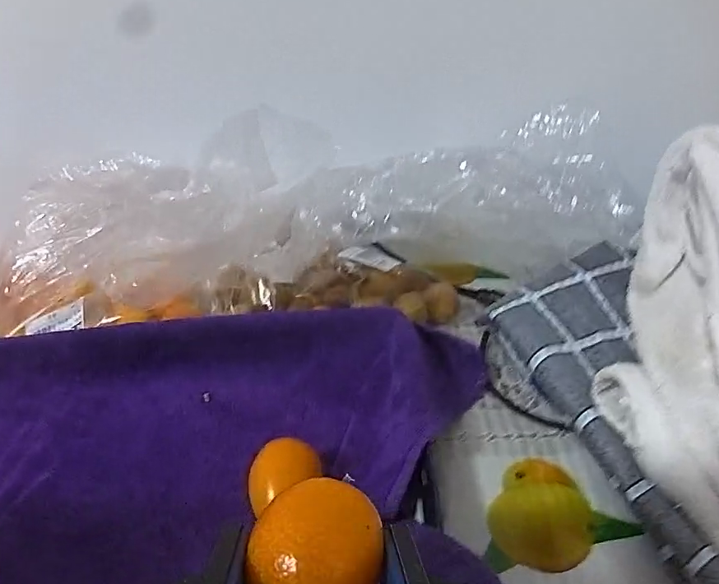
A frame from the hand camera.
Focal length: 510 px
For point <295, 420> versus point <354, 540>, the deeper object is point <295, 420>.
Comparing how far point <636, 466> and point <543, 407> are from the camera, the nearer is point <636, 466>.
Judging by eye, point <285, 470> is 19.1 centimeters from the camera.
Between point <399, 203> and point <547, 489>, the one that comes first in depth is point <547, 489>.
Point <547, 489> and point <285, 470> sit about 12.3 centimeters from each other.
In the real scene, point <543, 407> and point <295, 420> are separated by 13.5 centimeters, point to point.
